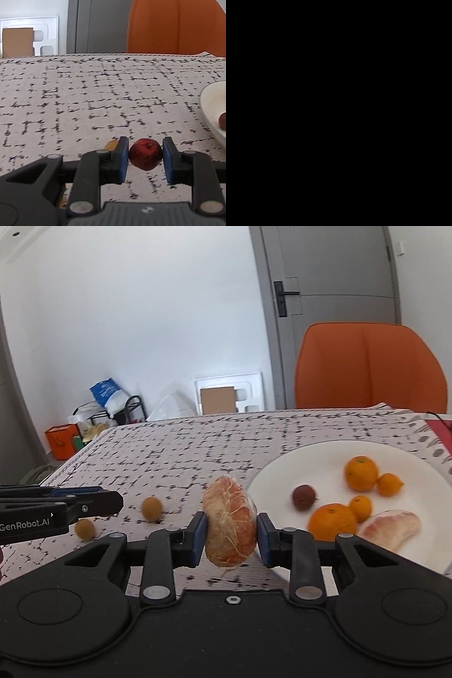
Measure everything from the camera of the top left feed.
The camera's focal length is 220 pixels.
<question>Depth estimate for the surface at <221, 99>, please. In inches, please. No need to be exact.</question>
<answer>13 in</answer>
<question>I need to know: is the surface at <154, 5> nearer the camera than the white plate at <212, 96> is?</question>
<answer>no</answer>
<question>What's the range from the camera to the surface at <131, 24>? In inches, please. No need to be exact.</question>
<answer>25 in</answer>
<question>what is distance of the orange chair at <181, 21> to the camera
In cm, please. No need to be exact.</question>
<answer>76 cm</answer>
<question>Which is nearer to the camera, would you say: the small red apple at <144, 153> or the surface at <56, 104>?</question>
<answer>the small red apple at <144, 153></answer>
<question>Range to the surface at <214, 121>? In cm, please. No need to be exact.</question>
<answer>29 cm</answer>
